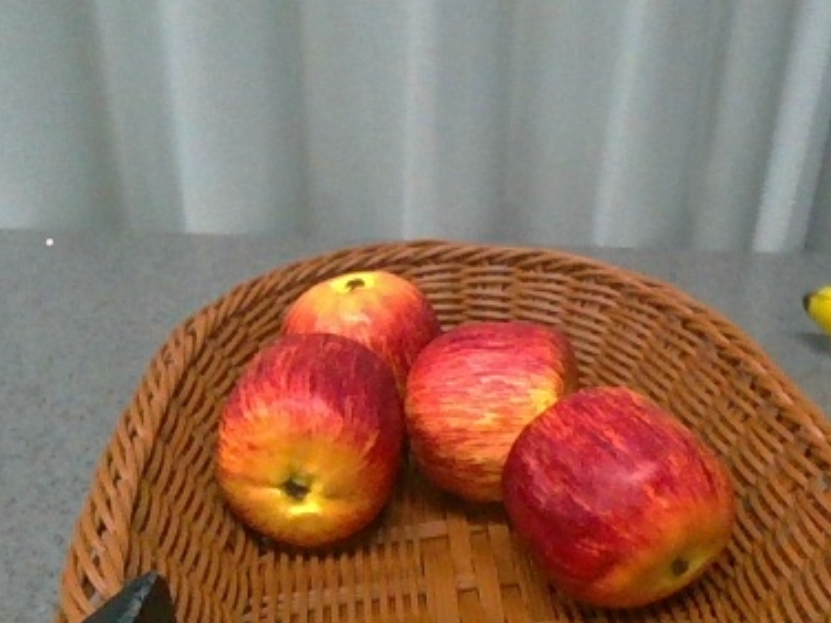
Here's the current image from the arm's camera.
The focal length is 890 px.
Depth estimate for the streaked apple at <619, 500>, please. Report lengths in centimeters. about 26.3 cm
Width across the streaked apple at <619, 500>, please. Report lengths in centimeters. about 7.1 cm
